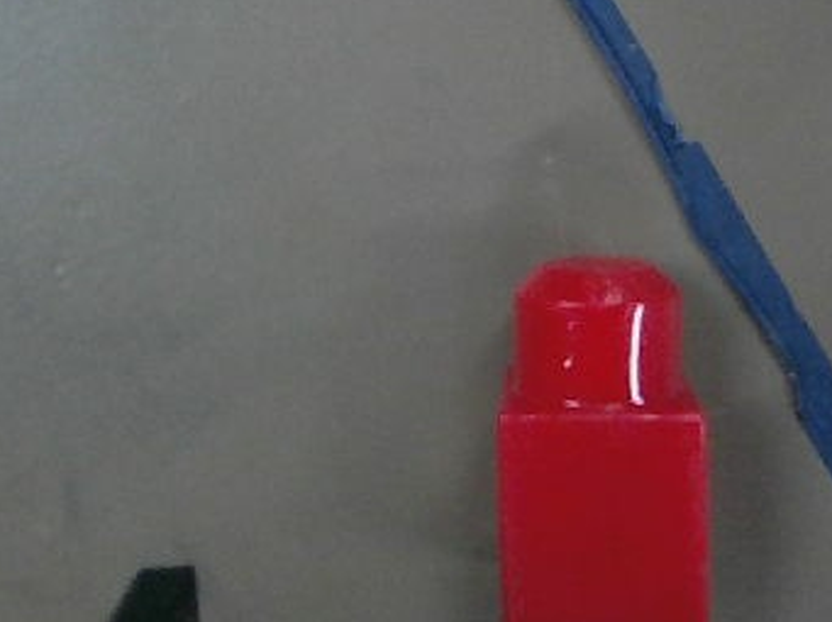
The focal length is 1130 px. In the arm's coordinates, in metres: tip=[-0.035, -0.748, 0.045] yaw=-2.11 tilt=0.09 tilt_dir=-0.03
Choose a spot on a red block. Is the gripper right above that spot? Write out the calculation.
Red block: pixel (603, 484)
Spot straight below the gripper: (535, 563)
Error right in the image ≈ 0.010 m
Error up in the image ≈ 0.012 m
Image right, in the arm's axes = (cos(yaw), sin(yaw)) = (cos(-2.11), sin(-2.11)) = (-0.513, -0.858)
Image up, in the arm's axes = (-sin(yaw), cos(yaw)) = (0.858, -0.513)
Move = error right × image right + error up × image up = 0.010 × (-0.513, -0.858) + 0.012 × (0.858, -0.513) = (0.005, -0.015) m
Goal = tip + move = (-0.035, -0.748) + (0.005, -0.015) = (-0.030, -0.763) m
Length of the move = √(0.005² + (-0.015)²) = 0.016 m
Lined up (within 0.02 m)? 0.016 < 0.02, so yes
